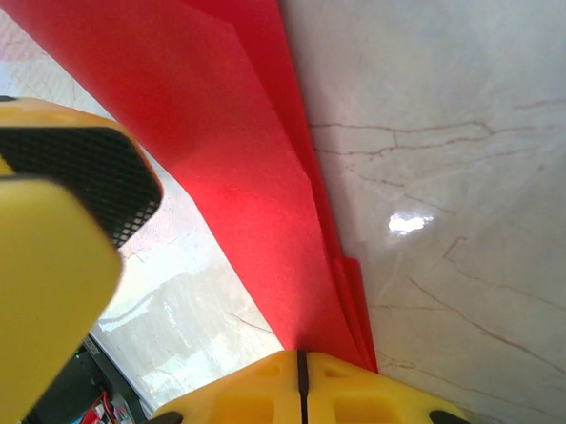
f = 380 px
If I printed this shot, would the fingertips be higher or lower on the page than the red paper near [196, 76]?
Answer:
Lower.
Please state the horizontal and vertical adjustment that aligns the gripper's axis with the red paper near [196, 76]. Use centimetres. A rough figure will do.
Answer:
Left 2 centimetres and up 7 centimetres.
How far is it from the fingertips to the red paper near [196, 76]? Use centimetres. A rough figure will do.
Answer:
7 centimetres.
